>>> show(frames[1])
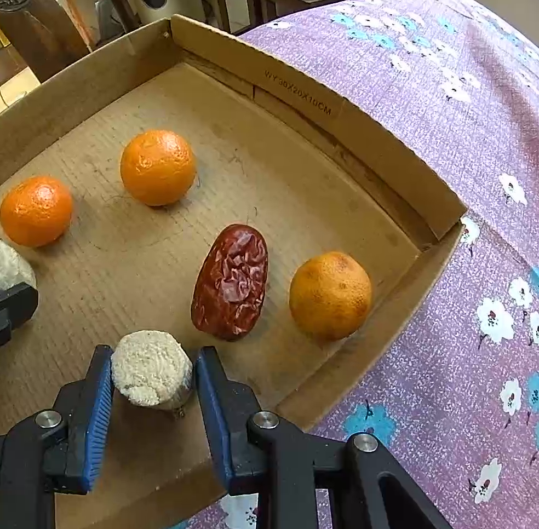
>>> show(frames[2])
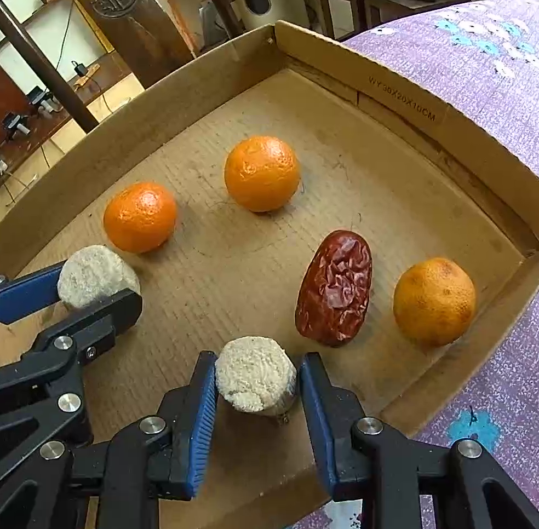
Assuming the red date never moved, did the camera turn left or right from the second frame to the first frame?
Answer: right
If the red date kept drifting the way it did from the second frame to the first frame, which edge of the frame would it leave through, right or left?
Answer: left
